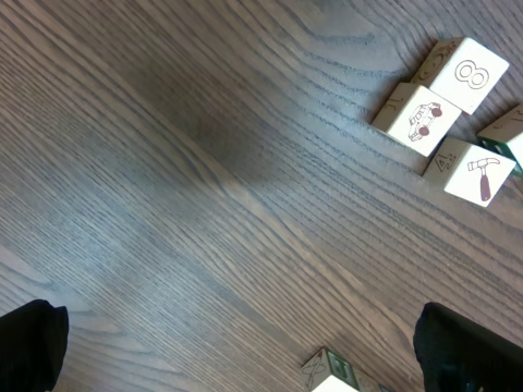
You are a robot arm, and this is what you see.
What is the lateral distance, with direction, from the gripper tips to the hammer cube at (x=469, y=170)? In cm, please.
right 14 cm
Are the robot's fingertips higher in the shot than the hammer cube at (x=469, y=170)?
no
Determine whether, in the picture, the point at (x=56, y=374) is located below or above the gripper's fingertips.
below
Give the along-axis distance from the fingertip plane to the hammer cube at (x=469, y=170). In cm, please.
~12 cm
